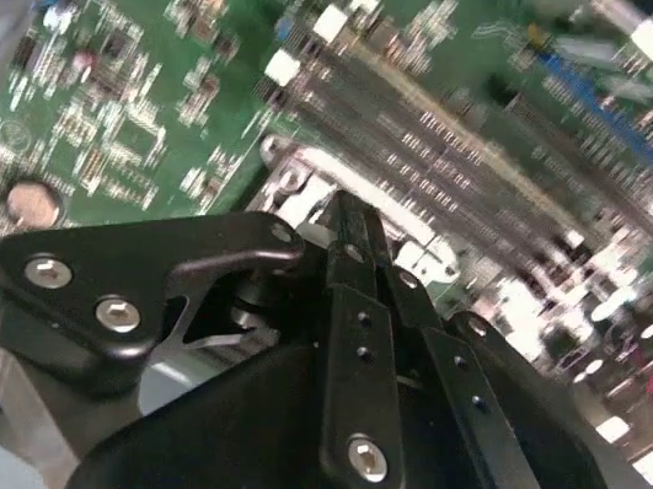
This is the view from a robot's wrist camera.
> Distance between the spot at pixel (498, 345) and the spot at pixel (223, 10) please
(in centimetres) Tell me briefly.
Between the spot at pixel (498, 345) and the spot at pixel (223, 10), the distance is 14.4 centimetres.
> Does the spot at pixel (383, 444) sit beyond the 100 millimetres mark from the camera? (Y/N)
N
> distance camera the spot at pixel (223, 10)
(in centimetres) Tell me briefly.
Seen from the camera, the spot at pixel (223, 10) lies at a depth of 17.2 centimetres.
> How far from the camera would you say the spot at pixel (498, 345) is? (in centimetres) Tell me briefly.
The camera is separated from the spot at pixel (498, 345) by 11.5 centimetres.
